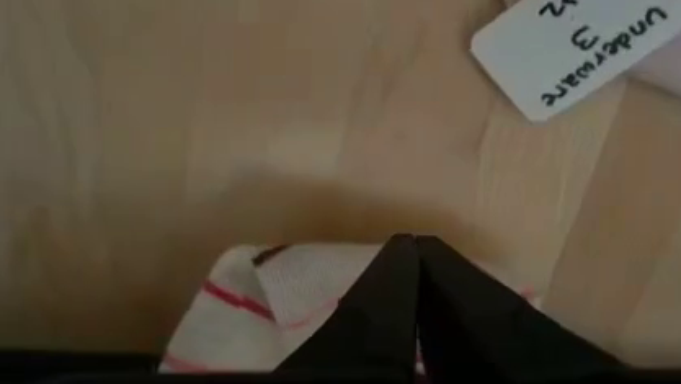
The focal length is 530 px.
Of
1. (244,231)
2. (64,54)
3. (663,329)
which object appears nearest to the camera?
(64,54)

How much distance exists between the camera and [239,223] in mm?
159

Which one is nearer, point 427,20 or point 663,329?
point 427,20

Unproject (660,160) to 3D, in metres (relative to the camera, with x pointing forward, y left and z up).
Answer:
(0.176, -0.111, 0.011)

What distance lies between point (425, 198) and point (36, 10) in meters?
0.116

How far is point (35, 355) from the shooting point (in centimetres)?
16.5

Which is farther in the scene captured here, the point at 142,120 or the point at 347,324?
the point at 142,120

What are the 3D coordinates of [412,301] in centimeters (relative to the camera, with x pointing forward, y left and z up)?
(7.5, -1.0, -1.5)

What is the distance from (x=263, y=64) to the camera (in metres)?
0.141

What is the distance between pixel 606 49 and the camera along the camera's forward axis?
0.136m

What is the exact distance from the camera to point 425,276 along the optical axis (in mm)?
84

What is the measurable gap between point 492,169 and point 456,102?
0.088ft

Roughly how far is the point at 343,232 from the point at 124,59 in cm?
7.9

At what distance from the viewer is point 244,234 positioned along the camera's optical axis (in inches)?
6.34

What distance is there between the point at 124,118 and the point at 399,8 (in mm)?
78

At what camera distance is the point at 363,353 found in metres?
0.061

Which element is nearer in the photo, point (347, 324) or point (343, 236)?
point (347, 324)

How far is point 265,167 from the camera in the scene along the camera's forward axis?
0.153m

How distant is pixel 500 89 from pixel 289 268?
0.081 meters

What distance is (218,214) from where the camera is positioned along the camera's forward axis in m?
0.157

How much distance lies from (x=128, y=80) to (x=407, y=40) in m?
0.074

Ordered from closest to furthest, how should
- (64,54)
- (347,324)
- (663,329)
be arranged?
(347,324) → (64,54) → (663,329)

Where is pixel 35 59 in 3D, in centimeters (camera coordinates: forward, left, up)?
(13.1, 7.5, 3.3)
